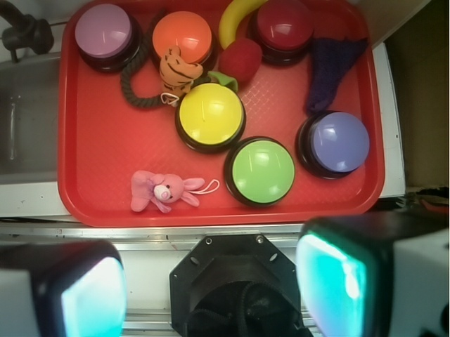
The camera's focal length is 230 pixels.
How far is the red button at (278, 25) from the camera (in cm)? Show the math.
Actual size ≈ 6.8 cm
Edges: (257, 25), (313, 25)
Size in pixels = 313 - 257 = 56 px
Distance from the camera = focal length × actual size / size in pixels = 230 × 6.8 / 56 = 27.9 cm
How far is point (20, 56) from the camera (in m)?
0.296
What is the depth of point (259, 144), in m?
0.264
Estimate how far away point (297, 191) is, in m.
0.292
